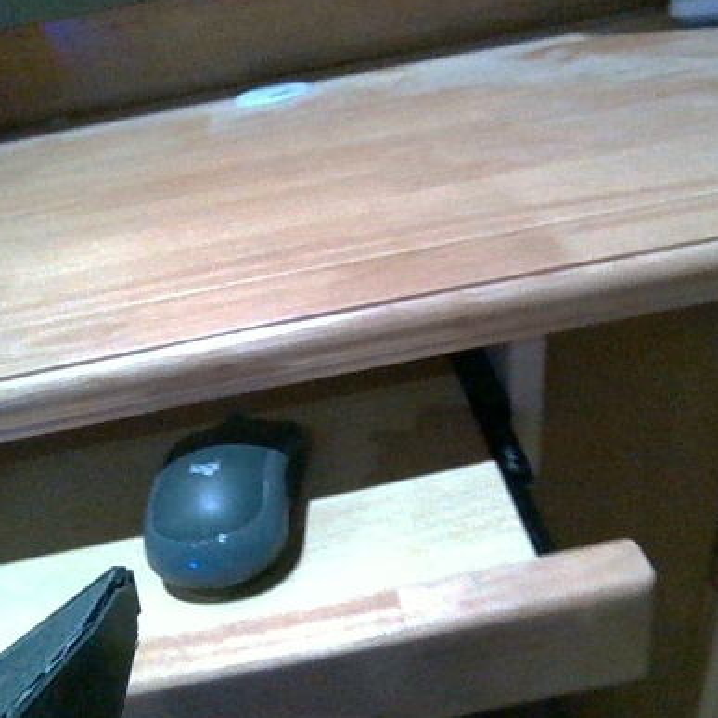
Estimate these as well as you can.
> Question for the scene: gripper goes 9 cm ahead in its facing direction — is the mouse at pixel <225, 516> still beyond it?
Yes
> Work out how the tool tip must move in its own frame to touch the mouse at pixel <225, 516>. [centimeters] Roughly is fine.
6 cm left, 9 cm down and 13 cm forward
